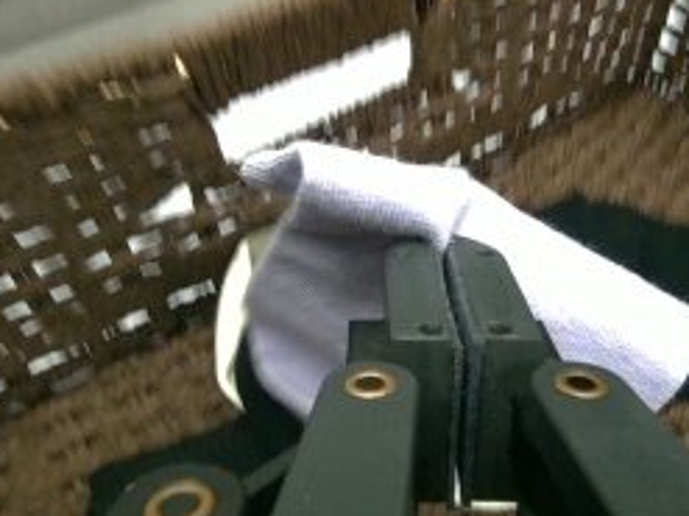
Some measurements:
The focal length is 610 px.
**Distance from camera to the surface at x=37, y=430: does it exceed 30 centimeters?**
no

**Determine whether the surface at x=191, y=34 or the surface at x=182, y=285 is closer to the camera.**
the surface at x=191, y=34

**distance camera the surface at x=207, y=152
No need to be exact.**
19 centimeters

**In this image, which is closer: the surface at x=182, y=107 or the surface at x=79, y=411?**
the surface at x=182, y=107

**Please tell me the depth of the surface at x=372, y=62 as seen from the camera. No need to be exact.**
21 centimeters

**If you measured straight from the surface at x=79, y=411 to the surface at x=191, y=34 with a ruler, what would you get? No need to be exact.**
13 centimeters

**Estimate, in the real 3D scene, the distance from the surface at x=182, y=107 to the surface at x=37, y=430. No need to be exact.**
12 centimeters

